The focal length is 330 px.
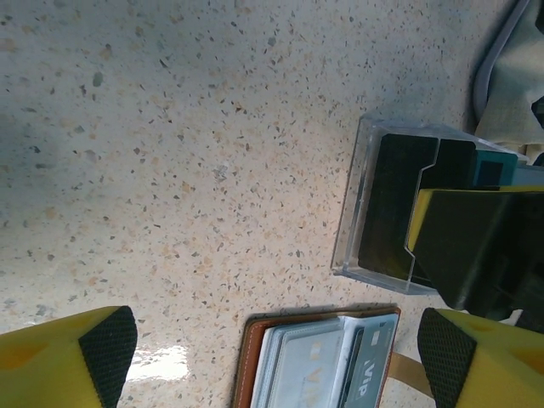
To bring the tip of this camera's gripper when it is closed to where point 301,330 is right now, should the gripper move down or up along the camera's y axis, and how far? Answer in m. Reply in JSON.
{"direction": "down", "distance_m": 0.041}

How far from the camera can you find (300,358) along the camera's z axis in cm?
19.8

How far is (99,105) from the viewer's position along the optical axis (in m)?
0.12

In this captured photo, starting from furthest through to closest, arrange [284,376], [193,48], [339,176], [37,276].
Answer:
1. [339,176]
2. [284,376]
3. [193,48]
4. [37,276]

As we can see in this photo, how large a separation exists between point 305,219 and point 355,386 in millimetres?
139

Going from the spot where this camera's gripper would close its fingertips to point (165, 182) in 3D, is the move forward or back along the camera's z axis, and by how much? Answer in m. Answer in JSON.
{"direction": "forward", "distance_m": 0.052}

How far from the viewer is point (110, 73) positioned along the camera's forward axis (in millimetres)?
125

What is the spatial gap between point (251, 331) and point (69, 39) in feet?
0.52

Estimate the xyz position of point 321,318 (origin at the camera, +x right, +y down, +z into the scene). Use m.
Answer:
(0.033, 0.076, 0.220)

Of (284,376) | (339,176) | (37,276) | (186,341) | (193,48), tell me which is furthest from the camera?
(339,176)

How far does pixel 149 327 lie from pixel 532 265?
0.16 meters

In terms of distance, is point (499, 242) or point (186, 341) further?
point (186, 341)

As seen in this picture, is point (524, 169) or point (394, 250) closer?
point (394, 250)

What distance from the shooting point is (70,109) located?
11.9cm

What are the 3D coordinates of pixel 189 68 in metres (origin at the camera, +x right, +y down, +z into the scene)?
(-0.036, -0.059, 0.143)

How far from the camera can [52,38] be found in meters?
0.11

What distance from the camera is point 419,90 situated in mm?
251

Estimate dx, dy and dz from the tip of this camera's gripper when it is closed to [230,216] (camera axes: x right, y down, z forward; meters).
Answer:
(-0.022, -0.028, 0.075)

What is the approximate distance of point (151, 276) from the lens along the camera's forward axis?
0.487 ft

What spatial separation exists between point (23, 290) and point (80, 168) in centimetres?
4.9

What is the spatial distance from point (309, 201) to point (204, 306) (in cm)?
8.5

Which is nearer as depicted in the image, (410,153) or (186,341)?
(186,341)

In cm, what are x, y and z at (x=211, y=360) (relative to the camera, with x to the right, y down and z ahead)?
(-3.2, 8.4, 17.6)

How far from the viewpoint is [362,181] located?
225 mm

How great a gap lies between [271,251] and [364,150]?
95 mm

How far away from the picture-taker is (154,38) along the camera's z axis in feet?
0.43

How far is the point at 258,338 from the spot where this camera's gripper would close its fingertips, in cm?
10.3
